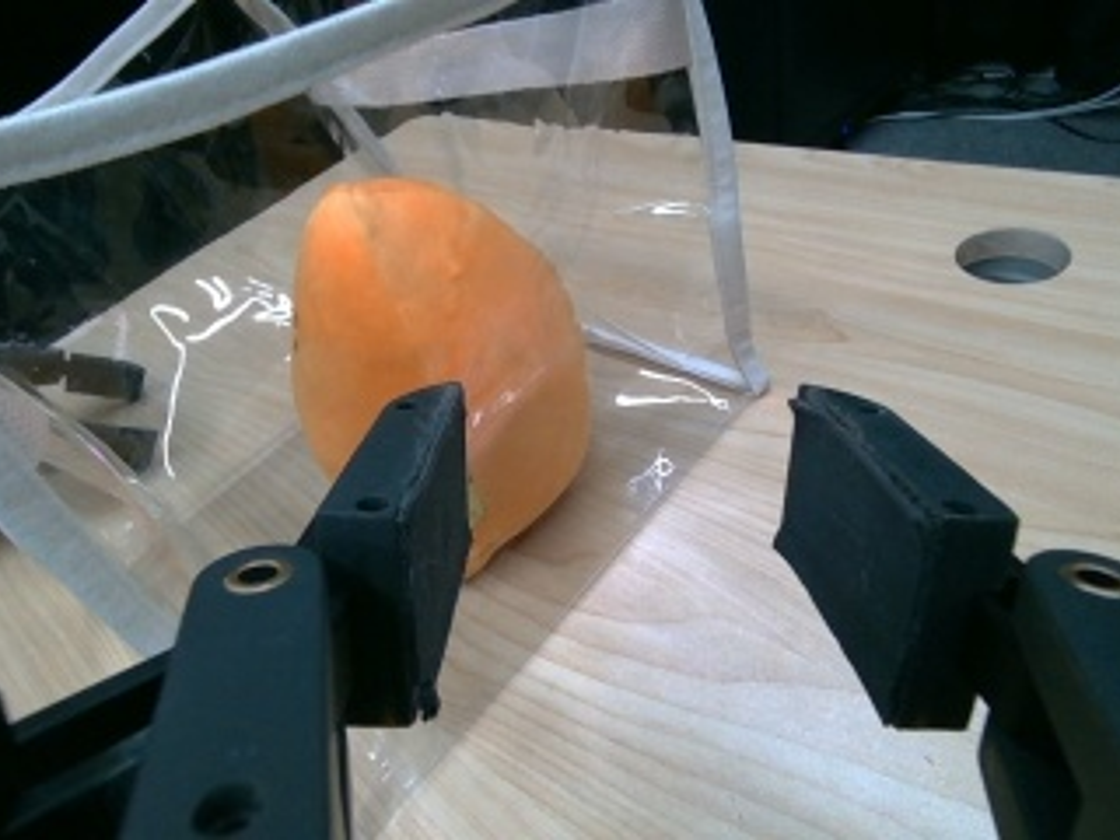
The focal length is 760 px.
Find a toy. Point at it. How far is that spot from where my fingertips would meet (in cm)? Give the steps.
Where the fingertips would meet: pixel (625, 463), depth ~ 11.2 cm
Toy: pixel (439, 344), depth ~ 23.8 cm
Ahead = object depth - fingertip depth = 23.8 - 11.2 = 12.6 cm
Right of the fingertips ~ -4.8 cm
Down from the fingertips ~ -3.0 cm
Total distance = sqrt(ahead**2 + right**2 + down**2) = sqrt(12.6**2 + (-4.8)**2 + (-3.0)**2) = 13.8 cm
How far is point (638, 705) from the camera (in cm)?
24.9
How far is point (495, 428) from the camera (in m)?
0.253
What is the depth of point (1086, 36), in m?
1.583
